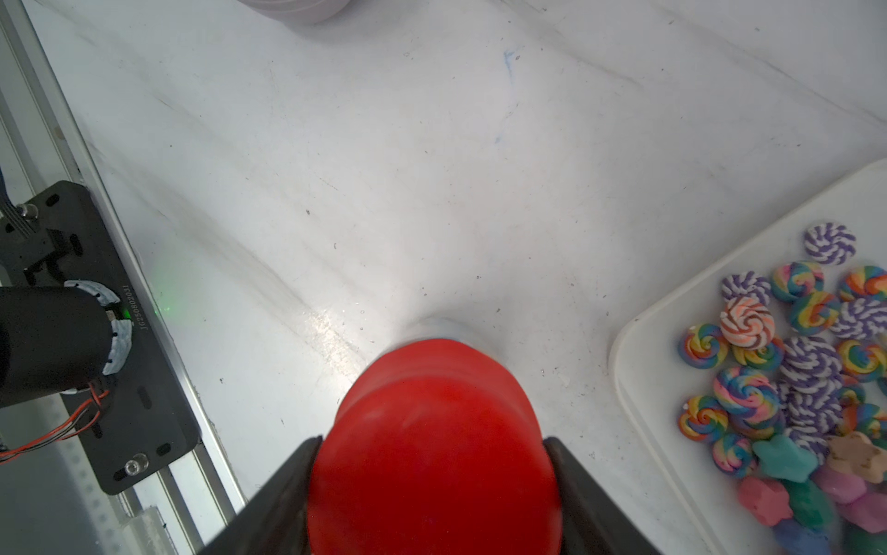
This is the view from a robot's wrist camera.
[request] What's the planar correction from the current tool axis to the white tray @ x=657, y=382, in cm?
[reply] right by 14.1 and down by 5.3
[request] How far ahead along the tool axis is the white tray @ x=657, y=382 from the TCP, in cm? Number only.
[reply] 8.5
